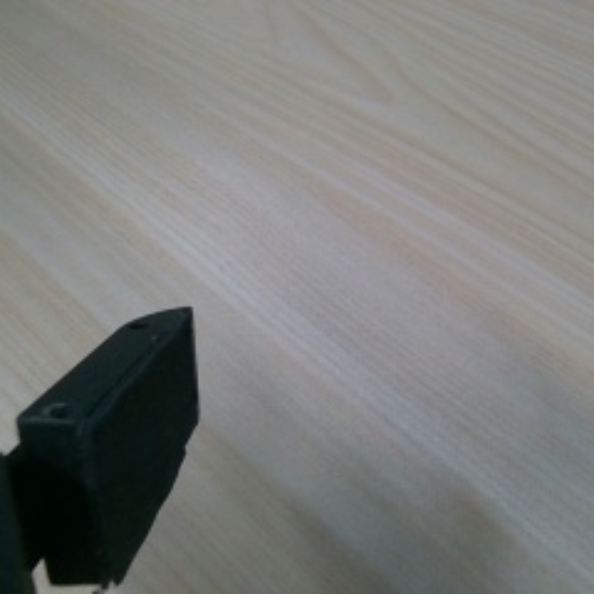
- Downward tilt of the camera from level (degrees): 58 deg
